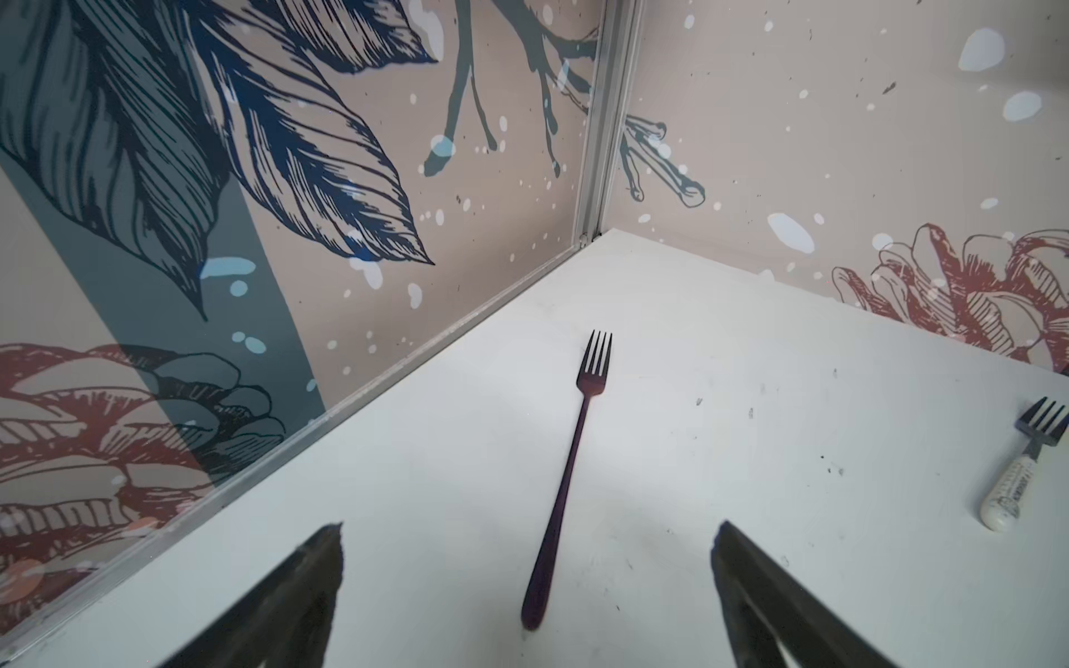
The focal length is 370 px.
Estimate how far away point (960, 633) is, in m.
0.193
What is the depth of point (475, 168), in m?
0.389
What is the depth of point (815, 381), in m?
0.340
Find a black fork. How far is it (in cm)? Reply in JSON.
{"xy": [570, 474], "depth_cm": 25.0}
